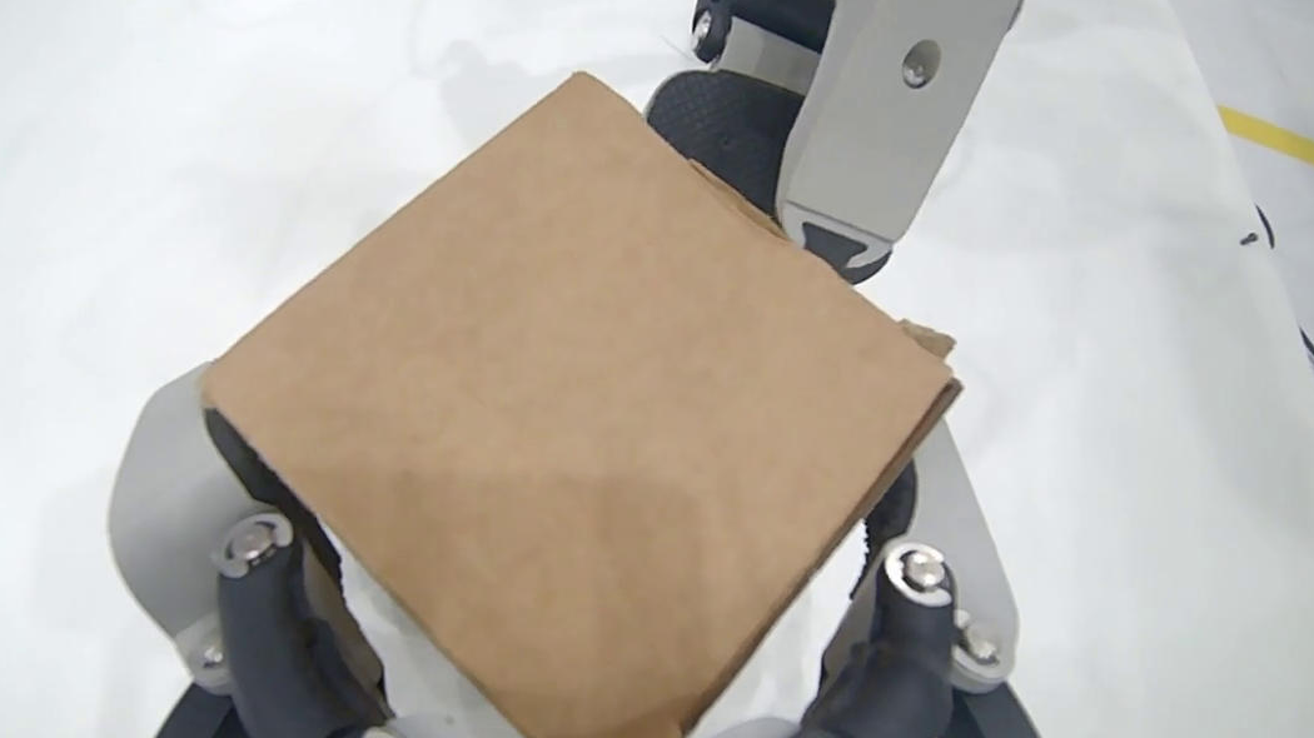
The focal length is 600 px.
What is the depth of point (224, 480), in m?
0.078
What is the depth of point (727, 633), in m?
0.078
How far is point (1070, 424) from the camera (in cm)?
20.2
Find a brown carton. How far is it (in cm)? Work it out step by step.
Location: (590, 415)
Edges: (413, 200), (790, 598)
Span in the image = sqrt((790 - 413)^2 + (598 - 200)^2) = 548 px
True span ≈ 8.2 cm
Depth = focal length * true span / span in the image = 600 * 8.2 / 548 = 9.0 cm
